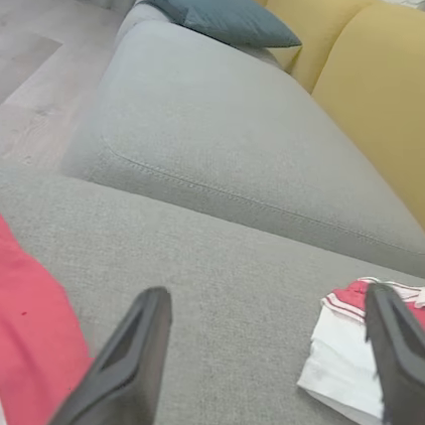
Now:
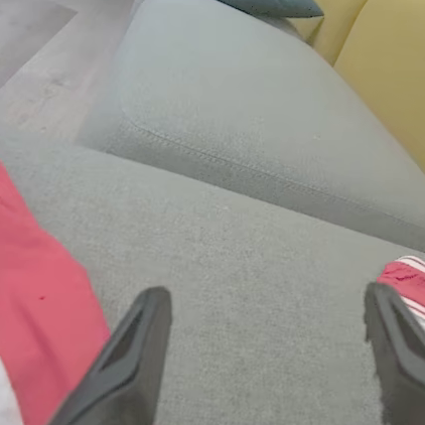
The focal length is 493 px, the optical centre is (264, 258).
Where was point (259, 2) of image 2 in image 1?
[238, 33]
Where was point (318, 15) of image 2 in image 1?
[296, 45]
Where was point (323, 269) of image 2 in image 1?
[291, 285]
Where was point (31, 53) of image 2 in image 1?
[17, 85]
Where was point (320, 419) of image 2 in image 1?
[282, 420]
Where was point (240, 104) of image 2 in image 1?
[217, 132]
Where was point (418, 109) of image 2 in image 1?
[391, 133]
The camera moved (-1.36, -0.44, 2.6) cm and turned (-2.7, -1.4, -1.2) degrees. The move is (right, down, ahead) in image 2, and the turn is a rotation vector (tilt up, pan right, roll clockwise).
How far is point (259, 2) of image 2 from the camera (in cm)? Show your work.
In image 1: (238, 33)
Lens distortion: small
Without the rotation = (238, 33) rotated by (2.7, 1.4, 1.2) degrees = (255, 4)
Disparity in x = 255 − 259 = -4 px, too small to triangulate
Estimated depth ≈ 156.2 cm
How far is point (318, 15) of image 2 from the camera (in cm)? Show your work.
In image 1: (296, 45)
Lens distortion: small
Without the rotation = (296, 45) rotated by (2.7, 1.4, 1.2) degrees = (314, 17)
Disparity in x = 314 − 318 = -4 px, too small to triangulate
Estimated depth ≈ 173.5 cm
